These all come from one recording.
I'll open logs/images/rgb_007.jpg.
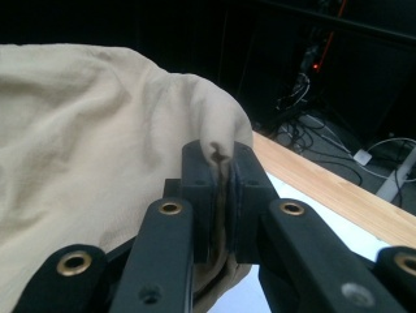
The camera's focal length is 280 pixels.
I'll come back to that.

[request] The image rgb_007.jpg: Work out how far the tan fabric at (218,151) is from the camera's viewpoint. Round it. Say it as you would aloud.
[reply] Ten centimetres.
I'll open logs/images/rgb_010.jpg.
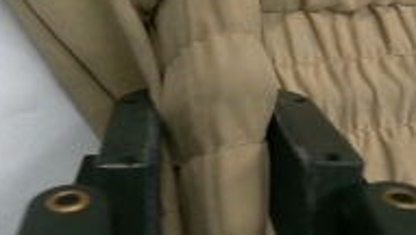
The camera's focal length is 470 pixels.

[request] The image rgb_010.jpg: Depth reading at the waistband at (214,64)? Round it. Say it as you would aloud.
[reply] Eight centimetres.
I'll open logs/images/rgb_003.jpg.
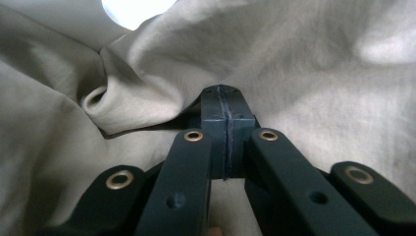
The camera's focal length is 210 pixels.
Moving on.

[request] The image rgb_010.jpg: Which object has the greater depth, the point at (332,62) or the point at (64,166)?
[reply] The point at (332,62).
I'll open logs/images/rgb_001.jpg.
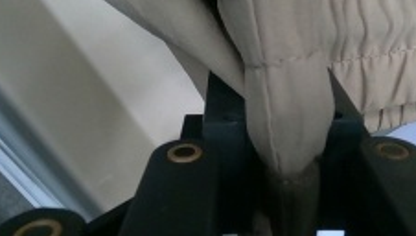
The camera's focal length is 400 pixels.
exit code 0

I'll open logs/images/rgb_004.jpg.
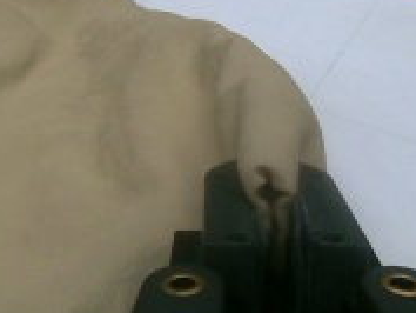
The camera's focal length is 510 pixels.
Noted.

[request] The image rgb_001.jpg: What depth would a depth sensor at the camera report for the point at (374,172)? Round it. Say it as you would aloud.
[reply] Seven centimetres.
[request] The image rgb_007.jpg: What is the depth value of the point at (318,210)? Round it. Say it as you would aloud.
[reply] Thirty-five centimetres.
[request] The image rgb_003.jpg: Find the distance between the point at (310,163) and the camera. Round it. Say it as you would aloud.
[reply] Seven centimetres.
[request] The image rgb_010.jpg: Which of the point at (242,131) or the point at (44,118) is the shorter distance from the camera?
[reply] The point at (242,131).
